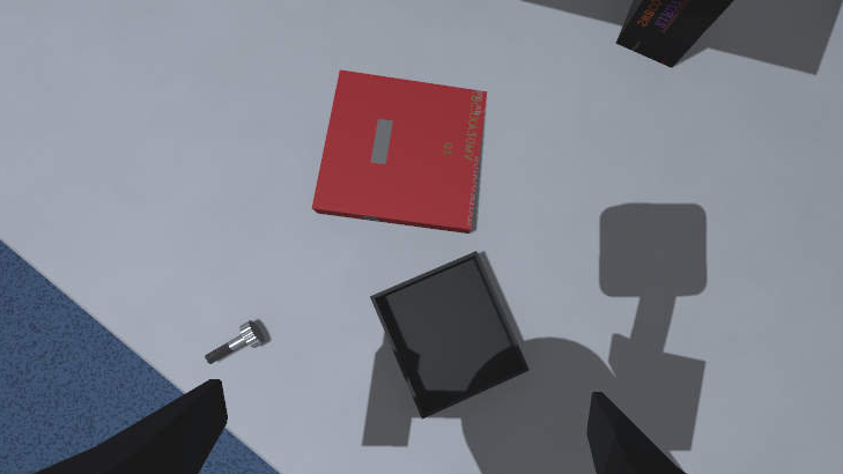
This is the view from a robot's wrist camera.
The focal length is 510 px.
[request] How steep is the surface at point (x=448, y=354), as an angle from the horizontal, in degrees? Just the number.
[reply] 0
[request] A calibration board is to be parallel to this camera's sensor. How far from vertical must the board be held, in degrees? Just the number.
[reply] 80
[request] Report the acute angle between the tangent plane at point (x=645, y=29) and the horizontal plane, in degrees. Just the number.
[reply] 90
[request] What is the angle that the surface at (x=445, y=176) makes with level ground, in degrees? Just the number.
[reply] 9
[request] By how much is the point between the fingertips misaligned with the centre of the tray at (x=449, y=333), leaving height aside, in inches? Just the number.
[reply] 1
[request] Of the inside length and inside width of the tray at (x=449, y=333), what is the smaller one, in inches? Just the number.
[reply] 2
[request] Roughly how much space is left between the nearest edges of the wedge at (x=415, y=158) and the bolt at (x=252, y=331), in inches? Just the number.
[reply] 3
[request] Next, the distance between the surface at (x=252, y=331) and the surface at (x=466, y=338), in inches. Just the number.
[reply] 5
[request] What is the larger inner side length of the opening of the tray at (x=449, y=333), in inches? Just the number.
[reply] 3
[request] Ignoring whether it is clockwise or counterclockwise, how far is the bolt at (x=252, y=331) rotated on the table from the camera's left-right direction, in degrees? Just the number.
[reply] 30
